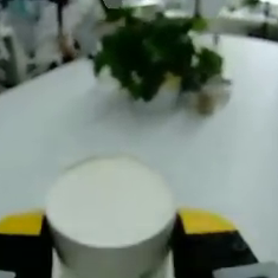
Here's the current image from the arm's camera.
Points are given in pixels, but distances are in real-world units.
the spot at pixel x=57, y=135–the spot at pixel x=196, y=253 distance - 63.8 cm
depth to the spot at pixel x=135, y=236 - 8.1 cm
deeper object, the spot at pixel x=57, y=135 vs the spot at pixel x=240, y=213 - the spot at pixel x=57, y=135
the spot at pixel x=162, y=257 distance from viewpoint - 9.4 cm
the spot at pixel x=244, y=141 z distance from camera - 62.7 cm
